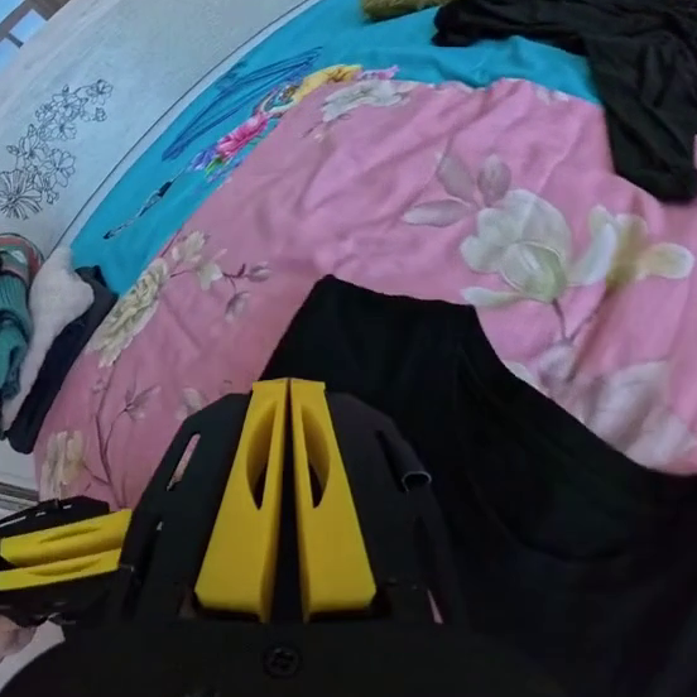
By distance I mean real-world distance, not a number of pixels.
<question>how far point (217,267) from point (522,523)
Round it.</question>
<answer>approx. 36 cm</answer>
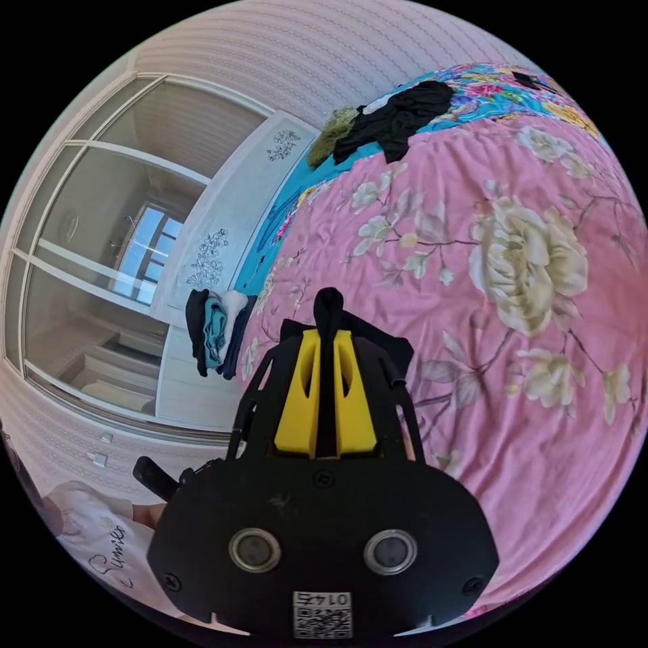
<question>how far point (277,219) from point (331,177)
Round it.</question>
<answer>approx. 50 cm</answer>
